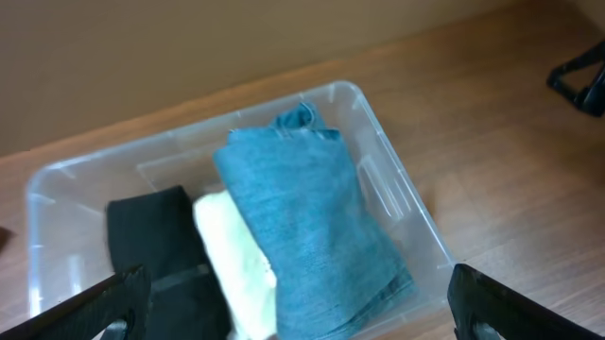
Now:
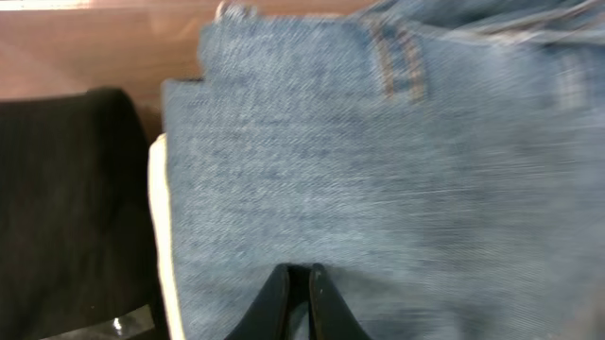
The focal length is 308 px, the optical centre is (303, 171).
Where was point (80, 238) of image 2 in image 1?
[179, 237]
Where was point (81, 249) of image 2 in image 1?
[180, 241]
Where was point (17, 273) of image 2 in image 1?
[161, 251]
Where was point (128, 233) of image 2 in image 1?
[195, 235]
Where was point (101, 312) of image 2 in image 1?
[191, 264]
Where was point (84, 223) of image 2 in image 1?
[180, 232]
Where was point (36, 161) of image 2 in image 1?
[161, 211]
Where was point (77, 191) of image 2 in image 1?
[175, 221]
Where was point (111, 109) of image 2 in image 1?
[180, 191]
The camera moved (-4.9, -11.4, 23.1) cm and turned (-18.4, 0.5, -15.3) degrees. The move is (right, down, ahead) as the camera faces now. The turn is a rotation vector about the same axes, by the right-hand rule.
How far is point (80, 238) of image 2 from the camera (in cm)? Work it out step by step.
In image 1: (179, 237)
Lens distortion: small
Without the rotation = (179, 237) rotated by (18.4, -0.5, 15.3) degrees = (176, 103)
Shift in y = 103 - 238 = -135 px
Pixels from centre = 103 - 171 = -68 px
Depth = (focal length * move down - pixels from centre * move ahead) / shift = (308 * (-11.4) - (-68) * 23.1) / (-135) = (-3511.2 - (-1570.8)) / (-135) = -1940.4 / (-135) = 14.4 cm
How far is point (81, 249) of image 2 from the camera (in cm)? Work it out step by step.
In image 1: (180, 241)
Lens distortion: small
Without the rotation = (180, 241) rotated by (18.4, -0.5, 15.3) degrees = (176, 107)
Shift in y = 107 - 249 = -142 px
Pixels from centre = 107 - 171 = -64 px
Depth = (focal length * move down - pixels from centre * move ahead) / shift = (308 * (-11.4) - (-64) * 23.1) / (-142) = (-3511.2 - (-1478.4)) / (-142) = -2032.8 / (-142) = 14.3 cm
